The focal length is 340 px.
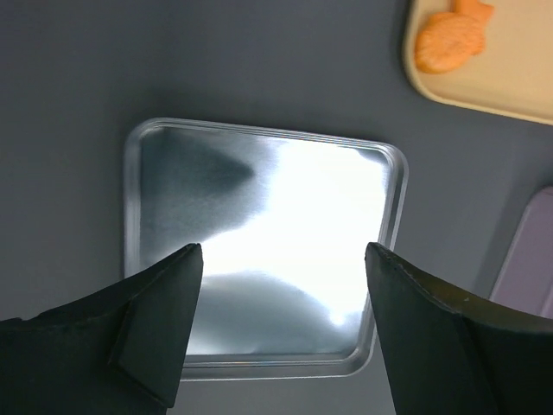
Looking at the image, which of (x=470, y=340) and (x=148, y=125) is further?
(x=148, y=125)

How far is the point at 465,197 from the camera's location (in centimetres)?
26.7

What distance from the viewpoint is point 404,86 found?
233 mm

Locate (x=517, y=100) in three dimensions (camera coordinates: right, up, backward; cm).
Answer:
(17.8, 8.1, -25.1)

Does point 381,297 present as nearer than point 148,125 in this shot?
Yes

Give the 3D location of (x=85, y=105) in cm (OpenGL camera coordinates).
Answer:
(-11.6, 6.1, -19.8)

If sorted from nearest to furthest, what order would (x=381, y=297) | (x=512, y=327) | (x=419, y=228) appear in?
(x=512, y=327) → (x=381, y=297) → (x=419, y=228)

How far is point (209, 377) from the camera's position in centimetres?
25.7

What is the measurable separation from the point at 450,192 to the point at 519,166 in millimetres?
64

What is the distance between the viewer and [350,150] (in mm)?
234

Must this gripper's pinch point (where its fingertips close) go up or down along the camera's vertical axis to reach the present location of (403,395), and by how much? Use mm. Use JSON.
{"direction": "down", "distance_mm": 38}

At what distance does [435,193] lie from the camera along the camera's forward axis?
260mm

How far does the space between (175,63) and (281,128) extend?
0.248 ft

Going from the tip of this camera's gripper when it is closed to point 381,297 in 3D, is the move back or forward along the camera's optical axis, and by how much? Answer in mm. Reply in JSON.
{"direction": "back", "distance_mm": 26}

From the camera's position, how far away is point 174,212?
0.224 metres

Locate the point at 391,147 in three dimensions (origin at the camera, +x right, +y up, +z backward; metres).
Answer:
(0.078, 0.043, -0.238)

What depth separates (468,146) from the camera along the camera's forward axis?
0.256m

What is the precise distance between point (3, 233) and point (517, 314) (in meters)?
0.260

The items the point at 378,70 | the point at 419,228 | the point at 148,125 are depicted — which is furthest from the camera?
the point at 419,228

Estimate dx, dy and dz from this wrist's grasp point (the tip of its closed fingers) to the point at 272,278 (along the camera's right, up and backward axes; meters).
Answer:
(-0.007, -0.033, -0.100)

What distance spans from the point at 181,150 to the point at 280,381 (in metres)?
0.201

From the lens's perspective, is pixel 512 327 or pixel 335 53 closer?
pixel 512 327

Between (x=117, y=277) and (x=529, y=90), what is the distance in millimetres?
328

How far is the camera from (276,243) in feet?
0.796

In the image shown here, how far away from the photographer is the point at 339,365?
0.282m

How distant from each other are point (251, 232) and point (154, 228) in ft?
0.212

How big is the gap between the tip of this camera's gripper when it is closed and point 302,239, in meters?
0.097
